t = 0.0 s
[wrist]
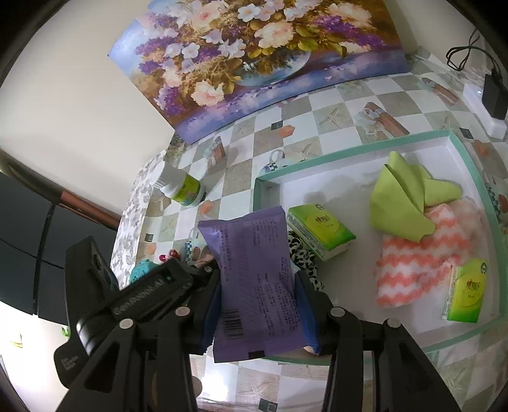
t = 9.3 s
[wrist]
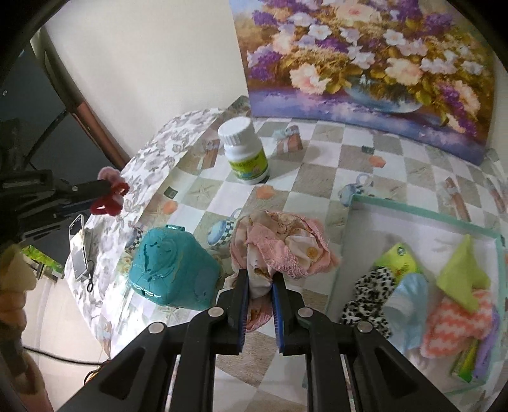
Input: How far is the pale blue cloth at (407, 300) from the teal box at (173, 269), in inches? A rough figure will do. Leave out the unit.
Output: 8
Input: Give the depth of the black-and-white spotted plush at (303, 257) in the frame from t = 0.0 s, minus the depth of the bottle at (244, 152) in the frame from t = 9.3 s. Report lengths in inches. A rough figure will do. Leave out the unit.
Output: -3
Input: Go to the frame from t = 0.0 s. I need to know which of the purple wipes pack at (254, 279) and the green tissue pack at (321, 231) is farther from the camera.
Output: green tissue pack
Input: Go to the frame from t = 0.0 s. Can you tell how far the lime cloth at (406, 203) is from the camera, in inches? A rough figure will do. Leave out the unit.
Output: 6
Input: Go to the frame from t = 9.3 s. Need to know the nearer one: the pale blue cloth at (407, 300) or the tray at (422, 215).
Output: pale blue cloth
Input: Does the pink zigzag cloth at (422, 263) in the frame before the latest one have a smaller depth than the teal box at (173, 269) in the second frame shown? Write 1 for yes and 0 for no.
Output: 1
